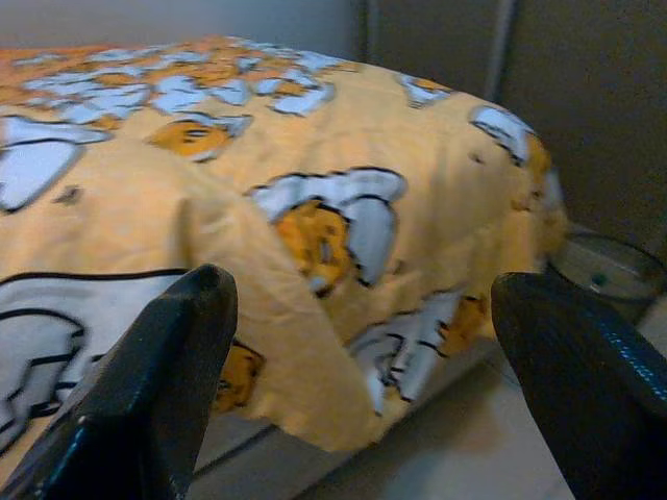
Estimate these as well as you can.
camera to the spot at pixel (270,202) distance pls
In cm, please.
~46.9 cm

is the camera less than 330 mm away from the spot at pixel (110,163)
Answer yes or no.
no

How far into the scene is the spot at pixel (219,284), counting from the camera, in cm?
~9.2 cm

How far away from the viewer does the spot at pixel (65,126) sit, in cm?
~47.7 cm

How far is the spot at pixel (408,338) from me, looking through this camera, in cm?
~60.0 cm

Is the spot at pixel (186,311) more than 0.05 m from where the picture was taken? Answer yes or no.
yes

